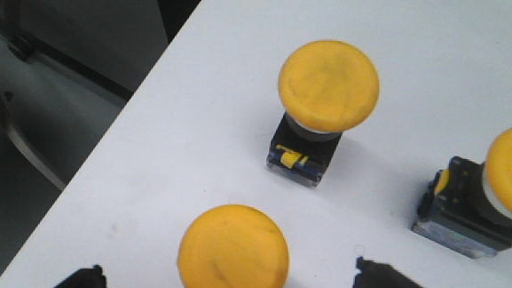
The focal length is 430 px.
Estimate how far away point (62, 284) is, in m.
0.10
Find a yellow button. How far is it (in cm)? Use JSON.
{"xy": [232, 262], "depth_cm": 14.7}
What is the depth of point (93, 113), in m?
1.09
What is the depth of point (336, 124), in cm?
16.1
